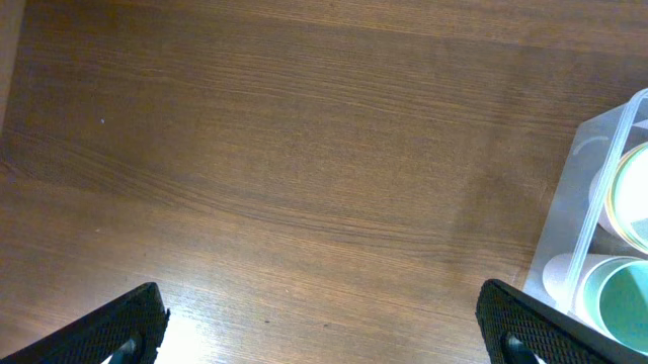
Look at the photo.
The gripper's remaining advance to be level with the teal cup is 15cm.
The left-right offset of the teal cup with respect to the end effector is 26cm to the right.
